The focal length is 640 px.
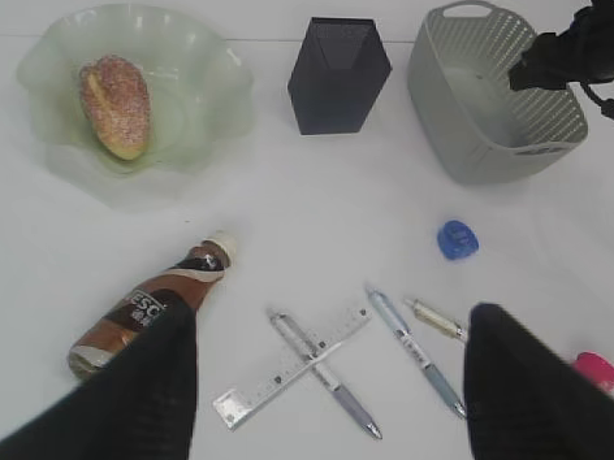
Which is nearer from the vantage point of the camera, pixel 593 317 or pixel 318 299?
pixel 318 299

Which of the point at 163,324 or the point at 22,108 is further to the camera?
the point at 22,108

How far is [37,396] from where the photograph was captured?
51.5cm

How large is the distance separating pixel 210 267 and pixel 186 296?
0.120 feet

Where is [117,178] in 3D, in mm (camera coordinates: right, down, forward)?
(-182, -50, 618)

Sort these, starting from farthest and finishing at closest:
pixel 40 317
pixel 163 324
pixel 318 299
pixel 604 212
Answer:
1. pixel 604 212
2. pixel 318 299
3. pixel 40 317
4. pixel 163 324

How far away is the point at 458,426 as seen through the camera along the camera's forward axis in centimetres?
59.1

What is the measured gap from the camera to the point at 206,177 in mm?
645

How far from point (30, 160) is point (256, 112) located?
23.3 cm

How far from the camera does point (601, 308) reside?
0.695m

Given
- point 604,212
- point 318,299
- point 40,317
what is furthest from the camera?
point 604,212

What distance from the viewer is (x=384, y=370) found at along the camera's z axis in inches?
23.49

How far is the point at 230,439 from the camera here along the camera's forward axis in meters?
0.536

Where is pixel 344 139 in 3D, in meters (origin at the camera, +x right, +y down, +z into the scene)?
(0.042, -0.102, 0.714)

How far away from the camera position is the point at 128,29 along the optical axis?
0.660 meters

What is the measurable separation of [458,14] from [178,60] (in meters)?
0.392

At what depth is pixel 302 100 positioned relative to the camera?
688 millimetres

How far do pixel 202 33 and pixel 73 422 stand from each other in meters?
0.637

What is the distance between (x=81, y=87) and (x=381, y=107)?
33.7 centimetres

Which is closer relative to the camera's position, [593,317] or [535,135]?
[593,317]

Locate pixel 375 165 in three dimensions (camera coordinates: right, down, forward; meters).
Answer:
(0.076, -0.072, 0.708)

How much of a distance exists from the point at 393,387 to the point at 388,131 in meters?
0.295

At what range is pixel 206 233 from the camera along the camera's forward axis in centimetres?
61.5
